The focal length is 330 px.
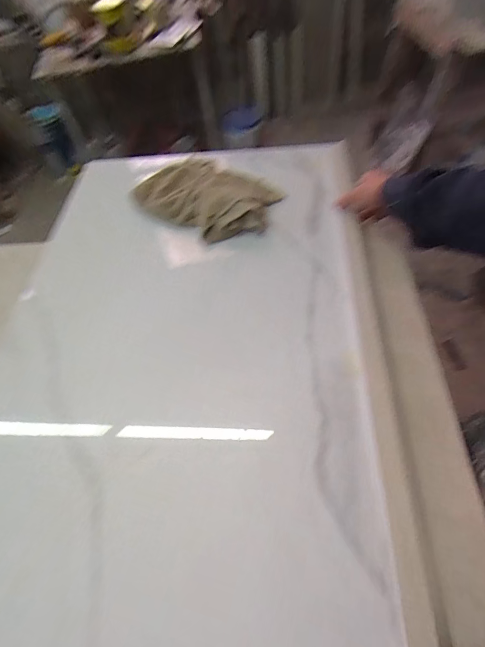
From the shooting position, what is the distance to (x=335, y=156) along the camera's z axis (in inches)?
29.37

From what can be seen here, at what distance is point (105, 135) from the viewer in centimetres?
206.5

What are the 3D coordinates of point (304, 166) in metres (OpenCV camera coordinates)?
(0.143, -0.365, 0.755)

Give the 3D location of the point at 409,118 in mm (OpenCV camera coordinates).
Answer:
(1001, -1226, 1946)

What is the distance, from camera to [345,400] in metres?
0.451

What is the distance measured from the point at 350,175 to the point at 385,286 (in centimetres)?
28.5

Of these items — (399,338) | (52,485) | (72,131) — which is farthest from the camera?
(72,131)

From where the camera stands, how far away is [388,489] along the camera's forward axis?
1.289 ft

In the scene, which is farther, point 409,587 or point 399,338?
point 399,338

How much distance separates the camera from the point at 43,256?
0.646 m

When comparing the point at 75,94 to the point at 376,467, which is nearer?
the point at 376,467

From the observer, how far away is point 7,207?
2054 mm

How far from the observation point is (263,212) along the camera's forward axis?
0.643 m

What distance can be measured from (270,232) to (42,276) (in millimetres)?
447

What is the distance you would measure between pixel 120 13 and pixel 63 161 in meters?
1.227

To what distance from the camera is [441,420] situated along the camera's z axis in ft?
1.442

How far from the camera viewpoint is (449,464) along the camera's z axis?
1.351 ft

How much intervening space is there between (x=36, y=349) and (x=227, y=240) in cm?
39.1

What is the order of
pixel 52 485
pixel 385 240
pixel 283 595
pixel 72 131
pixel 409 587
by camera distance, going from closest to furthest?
pixel 409 587
pixel 283 595
pixel 52 485
pixel 385 240
pixel 72 131

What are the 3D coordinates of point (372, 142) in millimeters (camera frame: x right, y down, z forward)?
(845, -1175, 2110)

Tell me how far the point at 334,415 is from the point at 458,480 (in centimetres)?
16.4

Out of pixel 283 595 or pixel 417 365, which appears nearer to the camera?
pixel 283 595

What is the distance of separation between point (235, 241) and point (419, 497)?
48.6 centimetres
